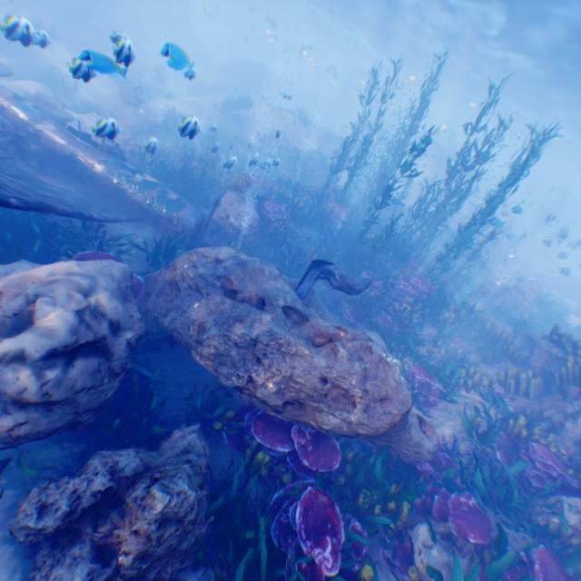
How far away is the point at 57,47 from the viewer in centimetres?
1734

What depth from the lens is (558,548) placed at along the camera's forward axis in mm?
5137

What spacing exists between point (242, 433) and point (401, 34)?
1408 inches

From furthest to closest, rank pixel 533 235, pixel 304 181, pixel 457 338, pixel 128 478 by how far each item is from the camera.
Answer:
pixel 533 235 → pixel 304 181 → pixel 457 338 → pixel 128 478

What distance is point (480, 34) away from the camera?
19703 mm

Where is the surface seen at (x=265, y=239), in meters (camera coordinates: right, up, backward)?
(-1.01, 2.08, -11.76)

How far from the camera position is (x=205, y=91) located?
30.8m

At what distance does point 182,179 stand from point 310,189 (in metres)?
6.79

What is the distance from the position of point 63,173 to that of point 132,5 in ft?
118

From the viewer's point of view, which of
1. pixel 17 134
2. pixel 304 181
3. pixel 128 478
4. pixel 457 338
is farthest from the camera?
pixel 304 181

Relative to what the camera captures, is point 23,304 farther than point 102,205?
No

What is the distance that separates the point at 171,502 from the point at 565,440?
8.69 metres

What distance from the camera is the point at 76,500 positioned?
11.5 feet

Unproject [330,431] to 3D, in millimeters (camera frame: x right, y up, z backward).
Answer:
(740, -2587, -5324)

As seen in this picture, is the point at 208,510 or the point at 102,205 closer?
the point at 208,510

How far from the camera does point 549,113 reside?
28828 millimetres

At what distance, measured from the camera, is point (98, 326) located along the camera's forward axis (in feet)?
13.9

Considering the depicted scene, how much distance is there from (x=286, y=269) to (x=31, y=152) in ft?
28.2

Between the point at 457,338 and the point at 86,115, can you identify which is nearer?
the point at 457,338

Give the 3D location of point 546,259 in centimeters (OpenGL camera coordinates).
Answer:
(3018, 370, -3431)

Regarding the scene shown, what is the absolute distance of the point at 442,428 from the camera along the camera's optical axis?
768 cm

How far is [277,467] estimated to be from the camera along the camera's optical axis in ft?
18.1

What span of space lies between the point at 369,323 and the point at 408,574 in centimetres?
681
